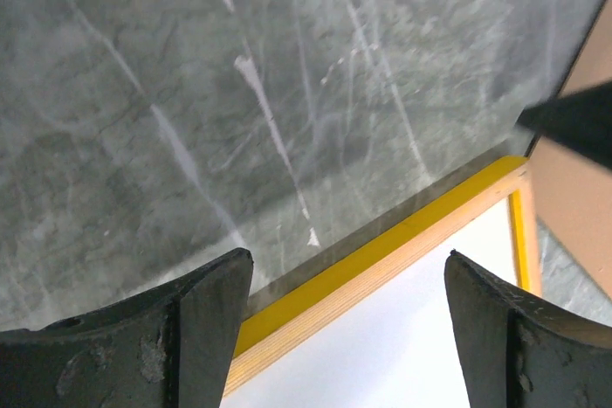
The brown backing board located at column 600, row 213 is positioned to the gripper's right.
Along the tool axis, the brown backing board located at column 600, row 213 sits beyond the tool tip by 0.146 meters.
